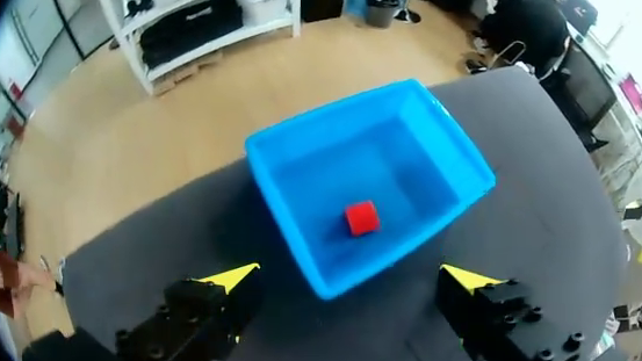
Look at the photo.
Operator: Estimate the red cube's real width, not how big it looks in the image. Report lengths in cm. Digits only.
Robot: 3.0
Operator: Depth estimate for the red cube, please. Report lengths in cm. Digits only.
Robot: 24.5
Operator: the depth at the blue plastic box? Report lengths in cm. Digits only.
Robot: 32.2
